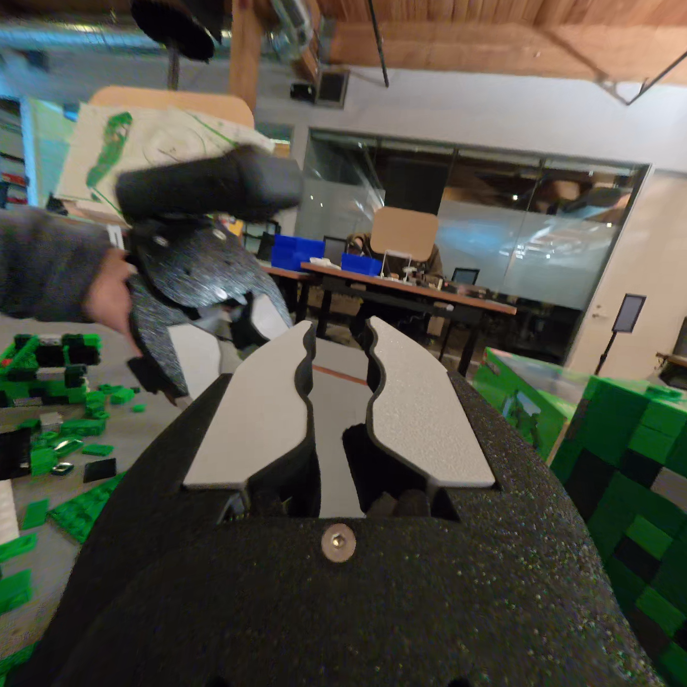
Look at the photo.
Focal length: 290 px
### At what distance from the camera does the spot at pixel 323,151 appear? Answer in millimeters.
3758 millimeters

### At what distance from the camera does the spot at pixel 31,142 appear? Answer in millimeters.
4538 millimeters

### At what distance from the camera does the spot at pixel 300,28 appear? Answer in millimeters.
2405 millimeters

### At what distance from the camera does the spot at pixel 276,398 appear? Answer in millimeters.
84 millimeters

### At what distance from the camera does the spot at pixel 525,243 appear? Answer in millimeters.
3313 millimeters

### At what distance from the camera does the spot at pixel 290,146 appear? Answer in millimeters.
3714 millimeters

